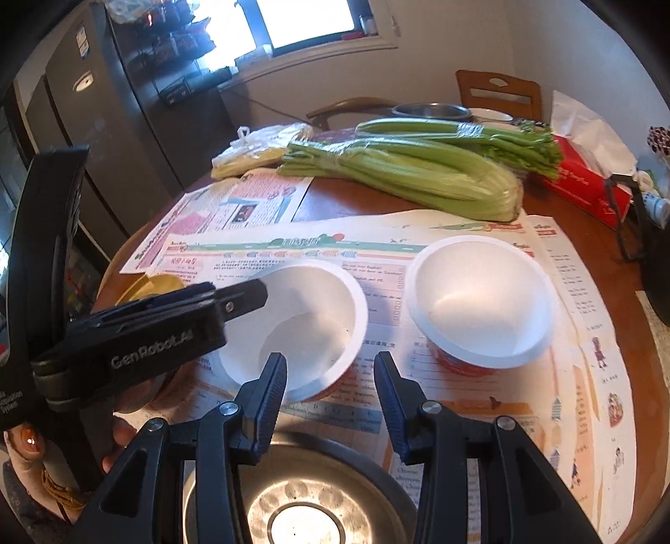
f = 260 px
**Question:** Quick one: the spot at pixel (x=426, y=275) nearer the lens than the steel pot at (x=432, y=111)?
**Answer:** yes

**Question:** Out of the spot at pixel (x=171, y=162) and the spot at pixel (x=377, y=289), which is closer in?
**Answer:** The spot at pixel (x=377, y=289), I think.

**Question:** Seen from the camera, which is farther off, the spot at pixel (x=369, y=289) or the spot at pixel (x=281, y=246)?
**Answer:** The spot at pixel (x=281, y=246), I'd say.

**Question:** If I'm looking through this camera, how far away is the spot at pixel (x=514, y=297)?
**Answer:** Estimated at 16.1 cm.

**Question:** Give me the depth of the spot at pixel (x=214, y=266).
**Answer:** About 30.4 cm from the camera.

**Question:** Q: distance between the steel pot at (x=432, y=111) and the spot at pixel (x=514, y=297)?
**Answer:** 47.2 cm or so.

